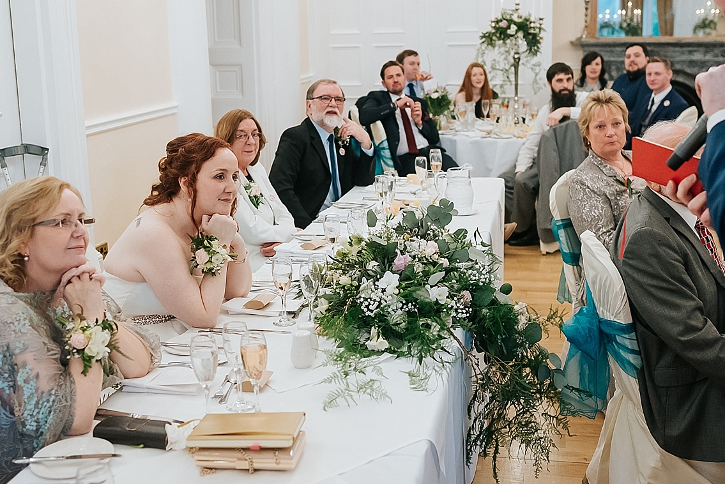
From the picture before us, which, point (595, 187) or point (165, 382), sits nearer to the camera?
point (165, 382)

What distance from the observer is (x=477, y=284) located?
230 cm

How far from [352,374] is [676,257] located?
1071mm

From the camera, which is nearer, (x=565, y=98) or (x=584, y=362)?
(x=584, y=362)

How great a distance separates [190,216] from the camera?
278 cm

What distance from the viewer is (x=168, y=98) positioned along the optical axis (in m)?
5.38

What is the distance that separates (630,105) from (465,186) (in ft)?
12.6

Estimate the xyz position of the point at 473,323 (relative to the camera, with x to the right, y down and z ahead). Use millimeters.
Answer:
(308, 226, 2308)

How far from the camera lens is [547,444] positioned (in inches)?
103

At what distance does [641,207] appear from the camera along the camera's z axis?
2.53 m

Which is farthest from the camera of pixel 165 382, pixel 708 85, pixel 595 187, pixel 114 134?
pixel 114 134

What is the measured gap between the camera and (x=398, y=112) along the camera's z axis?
6260 mm

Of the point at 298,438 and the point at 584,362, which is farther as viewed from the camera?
the point at 584,362

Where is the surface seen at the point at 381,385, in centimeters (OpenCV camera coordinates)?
(5, 35, 202)

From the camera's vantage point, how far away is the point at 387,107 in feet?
19.8

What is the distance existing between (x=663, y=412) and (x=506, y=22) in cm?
611

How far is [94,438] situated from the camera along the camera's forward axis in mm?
1743

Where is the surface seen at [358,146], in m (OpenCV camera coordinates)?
(-0.03, -0.63, 5.36)

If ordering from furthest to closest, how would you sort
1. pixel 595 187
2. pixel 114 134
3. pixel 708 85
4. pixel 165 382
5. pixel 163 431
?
pixel 114 134 → pixel 595 187 → pixel 165 382 → pixel 163 431 → pixel 708 85

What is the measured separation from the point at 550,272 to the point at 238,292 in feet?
11.3

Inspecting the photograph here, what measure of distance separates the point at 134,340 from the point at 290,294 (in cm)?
74

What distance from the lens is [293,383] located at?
2.05 meters

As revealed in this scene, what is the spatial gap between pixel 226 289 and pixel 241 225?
0.99 meters
